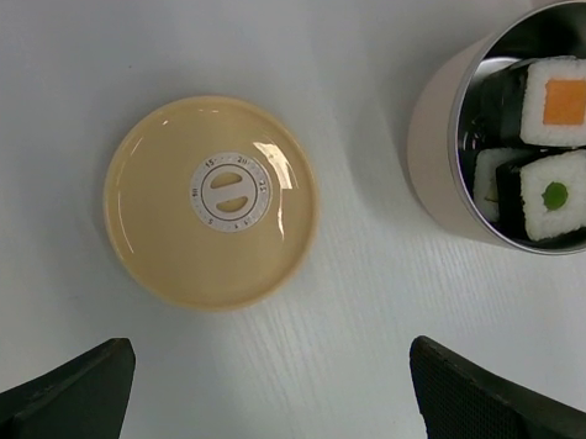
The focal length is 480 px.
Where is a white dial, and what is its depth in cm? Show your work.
Pixel: (211, 201)
Endpoints: (231, 152), (231, 232)
Size in the image = 232 - 152 = 80 px
Real size ~ 4.3 cm
Distance = focal length * real size / size in the image = 480 * 4.3 / 80 = 25.8 cm
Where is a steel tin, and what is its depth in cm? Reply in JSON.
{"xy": [433, 139], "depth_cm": 23.9}
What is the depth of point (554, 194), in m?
0.240
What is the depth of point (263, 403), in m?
0.298
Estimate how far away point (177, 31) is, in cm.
25.2
